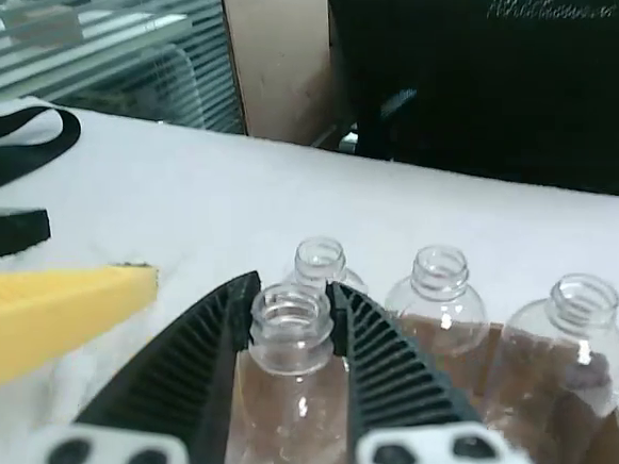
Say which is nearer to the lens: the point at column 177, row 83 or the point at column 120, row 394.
The point at column 120, row 394
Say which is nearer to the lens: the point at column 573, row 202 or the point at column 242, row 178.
The point at column 573, row 202
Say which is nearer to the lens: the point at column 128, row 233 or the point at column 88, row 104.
The point at column 128, row 233
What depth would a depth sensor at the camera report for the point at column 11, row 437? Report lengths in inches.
10.4 in
